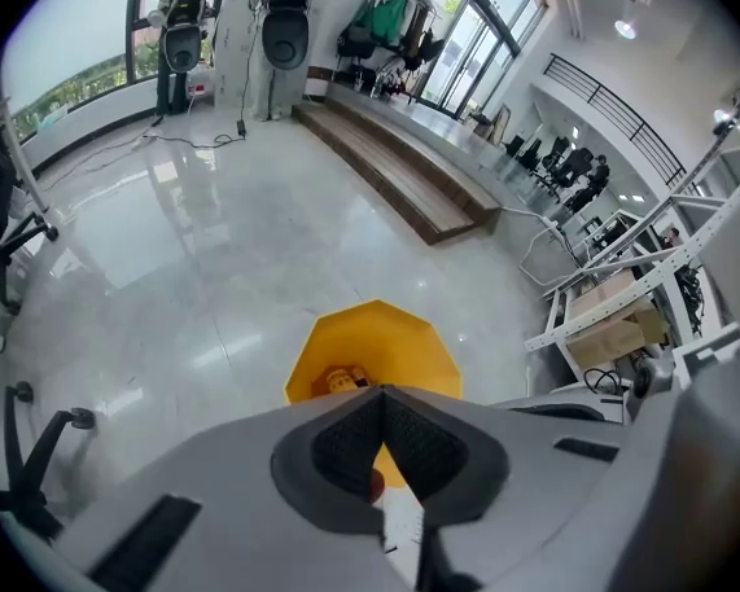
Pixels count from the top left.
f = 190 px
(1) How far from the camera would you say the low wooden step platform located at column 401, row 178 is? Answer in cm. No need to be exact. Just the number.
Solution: 93
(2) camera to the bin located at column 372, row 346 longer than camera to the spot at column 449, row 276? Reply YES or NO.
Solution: NO.
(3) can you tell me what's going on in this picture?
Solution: it's a wide fisheye view from a gripper looking into a yellow container, in a bright room with a shiny tiled floor, wooden steps, big windows and a white metal frame on the right.
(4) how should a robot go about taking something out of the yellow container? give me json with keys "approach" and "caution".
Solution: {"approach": "come in from above through the open top with the jaws open, then close gently on one item", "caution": "don't bump the rim or sides, so the container doesn't tip"}
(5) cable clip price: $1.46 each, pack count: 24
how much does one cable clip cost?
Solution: one cable clip costs $1.46.
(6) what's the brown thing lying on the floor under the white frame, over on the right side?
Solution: a cardboard box
